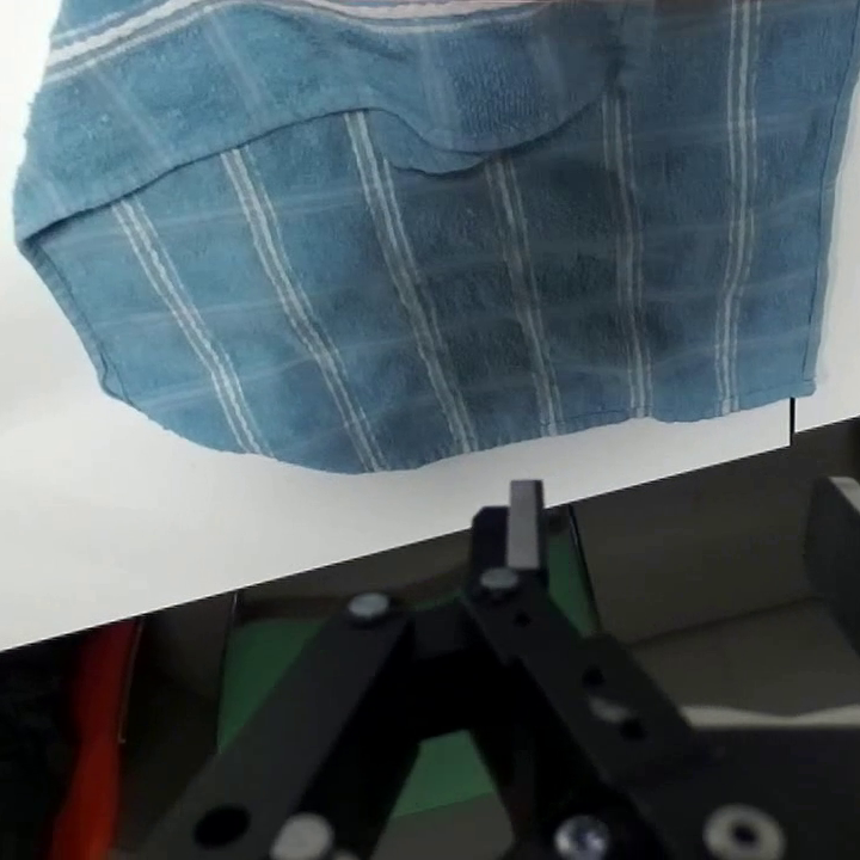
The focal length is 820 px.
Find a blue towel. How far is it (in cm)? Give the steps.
Location: (421, 228)
Edges: (18, 235), (827, 235)
Size in the image = 827 - 18 = 809 px
Physical size ≈ 40.0 cm
Distance = focal length × physical size / size in the image = 820 × 40.0 / 809 = 40.5 cm
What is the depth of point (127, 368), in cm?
43.5
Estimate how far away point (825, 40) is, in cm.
35.9
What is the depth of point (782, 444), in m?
0.567
